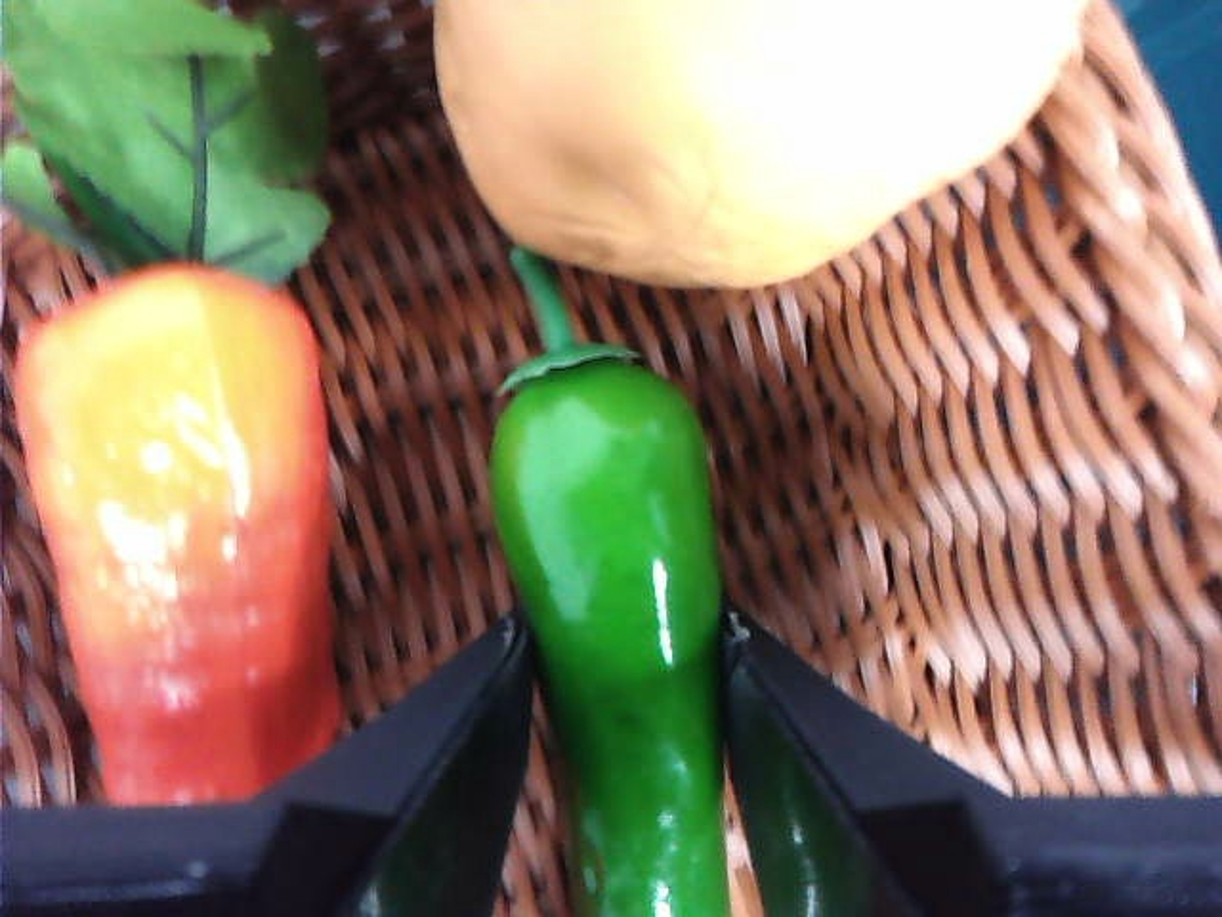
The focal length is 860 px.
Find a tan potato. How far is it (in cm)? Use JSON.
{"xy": [755, 125], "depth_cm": 9.0}
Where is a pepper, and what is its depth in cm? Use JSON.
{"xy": [615, 633], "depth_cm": 11.2}
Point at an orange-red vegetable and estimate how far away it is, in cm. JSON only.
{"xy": [182, 526], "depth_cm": 12.0}
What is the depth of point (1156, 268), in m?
0.109
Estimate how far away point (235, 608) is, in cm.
12.3
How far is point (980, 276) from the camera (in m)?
0.129
